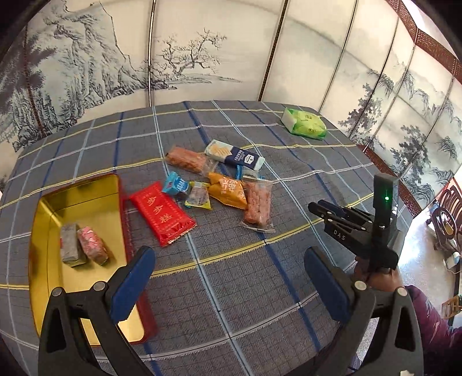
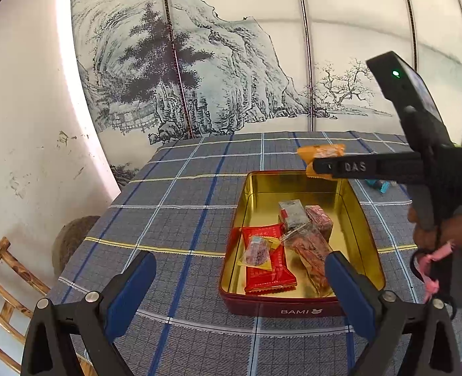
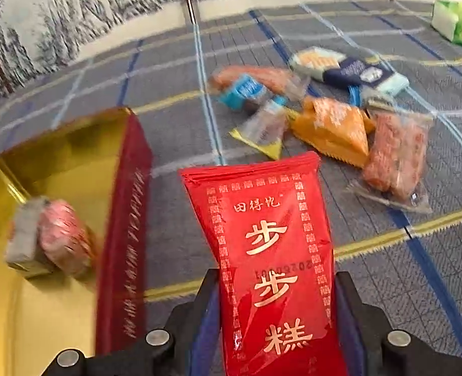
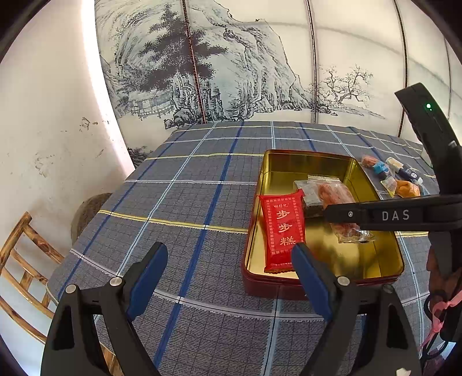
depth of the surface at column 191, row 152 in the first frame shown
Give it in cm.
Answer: 34.2 centimetres
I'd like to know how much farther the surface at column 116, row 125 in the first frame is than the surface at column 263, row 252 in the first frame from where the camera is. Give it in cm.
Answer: 14.9 centimetres
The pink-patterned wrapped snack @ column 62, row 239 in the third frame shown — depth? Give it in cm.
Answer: 18.5 centimetres
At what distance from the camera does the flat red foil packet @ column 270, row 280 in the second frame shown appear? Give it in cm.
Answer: 22.5 centimetres
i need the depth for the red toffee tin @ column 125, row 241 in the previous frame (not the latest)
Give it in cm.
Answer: 17.7 centimetres
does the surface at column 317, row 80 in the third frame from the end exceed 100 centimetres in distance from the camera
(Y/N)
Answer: N
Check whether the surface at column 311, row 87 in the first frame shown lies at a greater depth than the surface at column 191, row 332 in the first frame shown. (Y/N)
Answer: Y
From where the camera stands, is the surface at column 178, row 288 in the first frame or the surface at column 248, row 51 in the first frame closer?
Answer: the surface at column 178, row 288 in the first frame
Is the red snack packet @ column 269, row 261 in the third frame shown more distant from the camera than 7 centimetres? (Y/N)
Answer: Y
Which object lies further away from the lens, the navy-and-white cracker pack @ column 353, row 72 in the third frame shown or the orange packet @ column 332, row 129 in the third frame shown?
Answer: the navy-and-white cracker pack
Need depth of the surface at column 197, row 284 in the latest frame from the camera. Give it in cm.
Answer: 18.6 centimetres
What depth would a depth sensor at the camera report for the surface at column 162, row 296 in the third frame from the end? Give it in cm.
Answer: 23.4 centimetres
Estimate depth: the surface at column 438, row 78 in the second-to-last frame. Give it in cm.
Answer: 28.7 centimetres
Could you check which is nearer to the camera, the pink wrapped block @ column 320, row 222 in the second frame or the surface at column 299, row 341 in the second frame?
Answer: the surface at column 299, row 341 in the second frame
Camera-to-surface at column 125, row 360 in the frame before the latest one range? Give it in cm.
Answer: 6.8 centimetres
